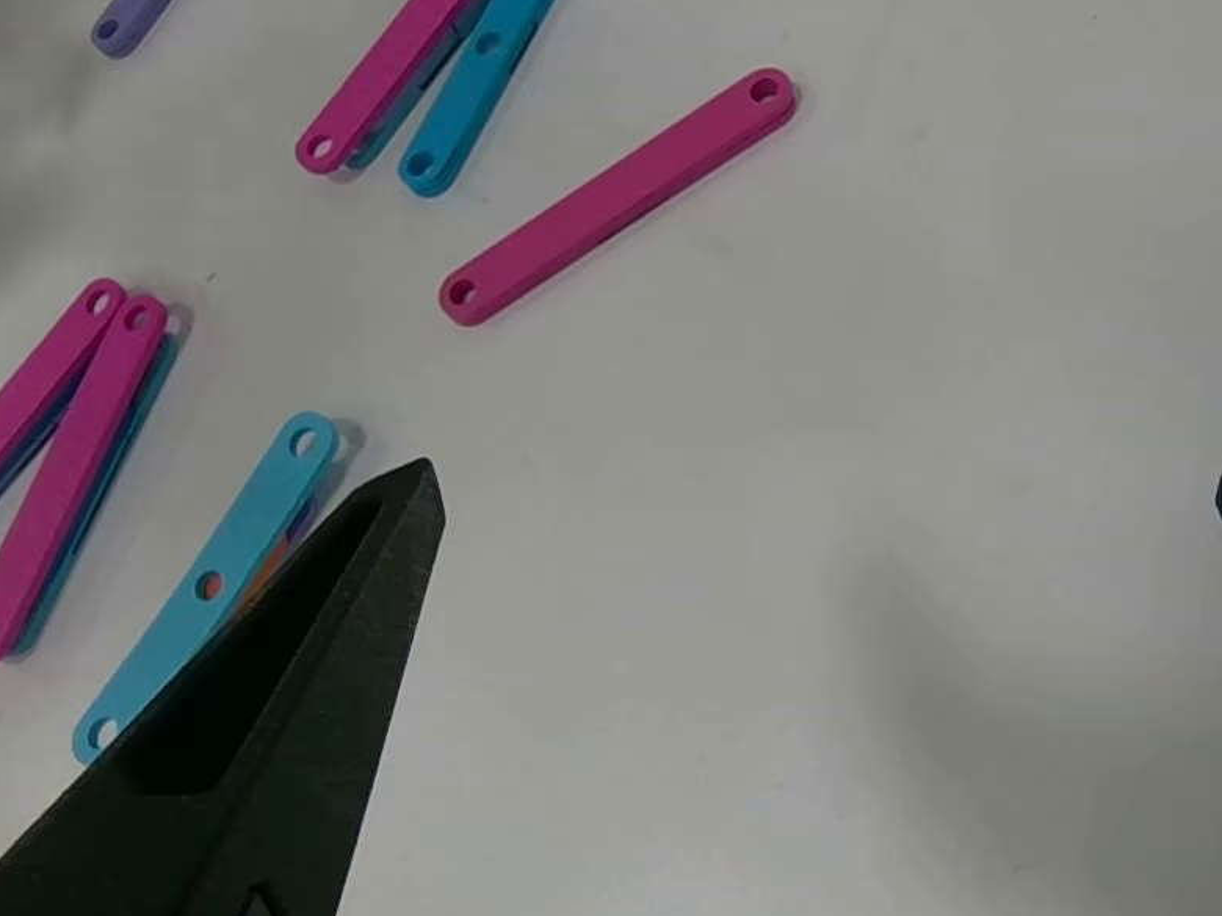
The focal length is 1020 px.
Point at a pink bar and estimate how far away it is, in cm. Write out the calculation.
Pixel: (749, 108)
Edges: (446, 312), (790, 83)
Span in the image = sqrt((790 - 446)**2 + (312 - 83)**2) = 413 px
Physical span ~ 12.7 cm
Distance from the camera = focal length * physical span / span in the image = 1020 * 12.7 / 413 = 31.4 cm
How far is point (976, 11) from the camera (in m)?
0.31
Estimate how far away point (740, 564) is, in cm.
27.2
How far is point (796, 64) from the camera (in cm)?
32.3
